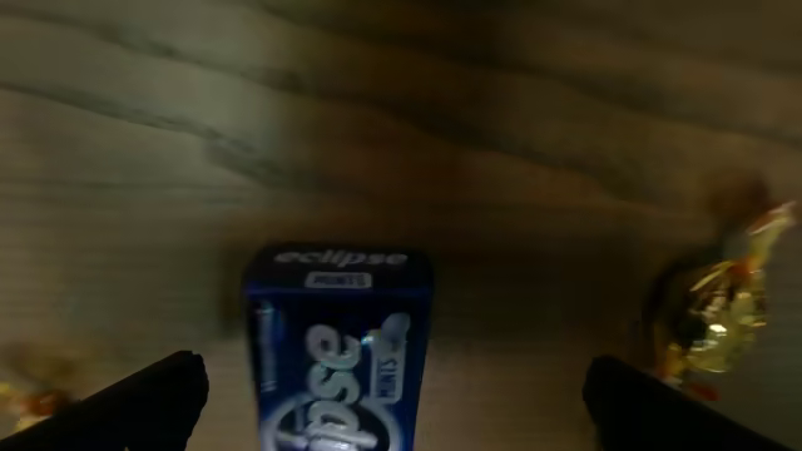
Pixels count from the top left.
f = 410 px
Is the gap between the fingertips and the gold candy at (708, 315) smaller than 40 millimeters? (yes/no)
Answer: no
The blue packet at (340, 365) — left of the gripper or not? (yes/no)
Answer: yes
